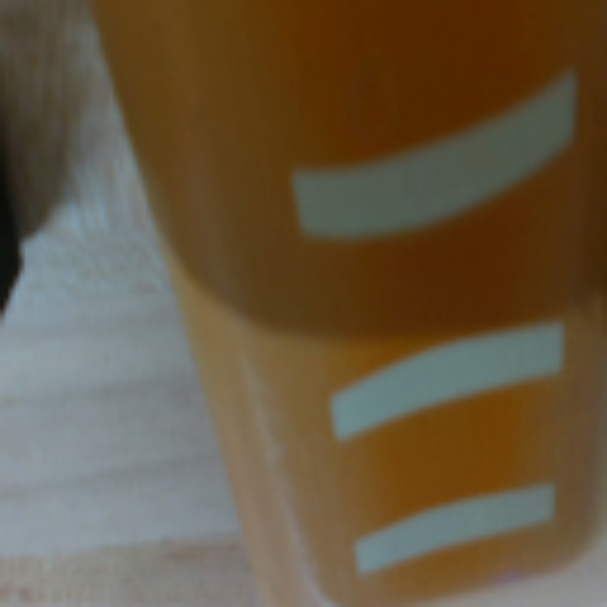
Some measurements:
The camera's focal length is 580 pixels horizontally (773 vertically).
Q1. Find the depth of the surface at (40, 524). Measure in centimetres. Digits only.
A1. 8.9

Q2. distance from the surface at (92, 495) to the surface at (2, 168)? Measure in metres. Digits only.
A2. 0.039

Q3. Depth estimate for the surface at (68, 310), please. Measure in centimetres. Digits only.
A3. 7.4

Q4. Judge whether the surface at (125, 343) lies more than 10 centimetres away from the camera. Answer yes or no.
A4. no

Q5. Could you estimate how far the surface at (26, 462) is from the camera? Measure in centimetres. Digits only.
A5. 8.4

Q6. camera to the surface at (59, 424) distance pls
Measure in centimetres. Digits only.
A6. 8.1

